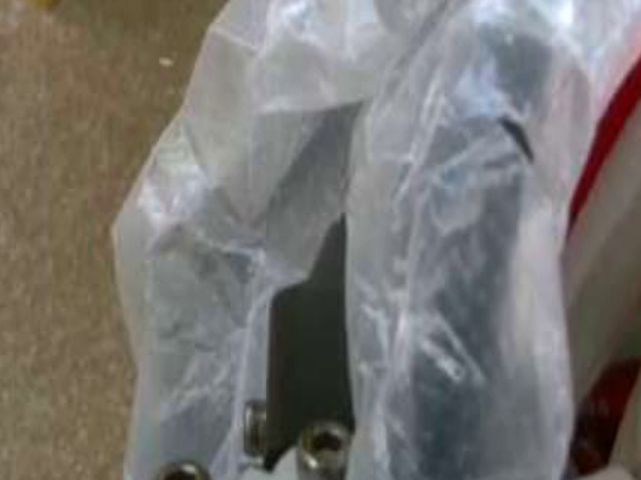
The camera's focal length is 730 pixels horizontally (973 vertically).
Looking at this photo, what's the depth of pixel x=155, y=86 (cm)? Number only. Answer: 46.5
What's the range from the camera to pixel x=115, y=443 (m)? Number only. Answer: 0.379
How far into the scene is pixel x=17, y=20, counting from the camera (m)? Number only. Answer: 0.441
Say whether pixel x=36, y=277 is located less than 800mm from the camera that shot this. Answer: yes
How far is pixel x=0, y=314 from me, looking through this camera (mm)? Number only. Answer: 377
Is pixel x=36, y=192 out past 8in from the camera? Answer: yes
